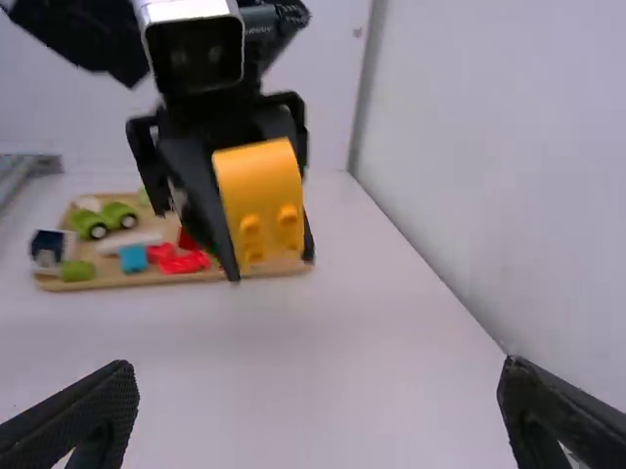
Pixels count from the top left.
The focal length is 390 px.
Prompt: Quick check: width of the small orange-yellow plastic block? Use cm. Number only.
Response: 3.2

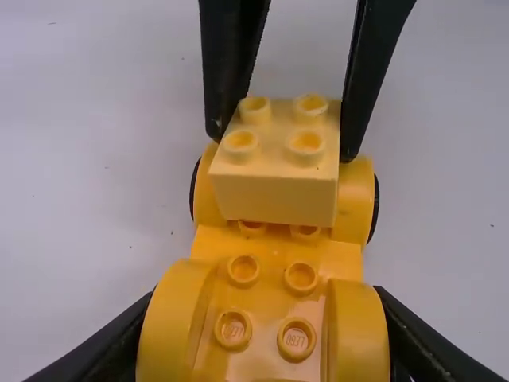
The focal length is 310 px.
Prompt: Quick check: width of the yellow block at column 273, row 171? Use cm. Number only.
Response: 3.1

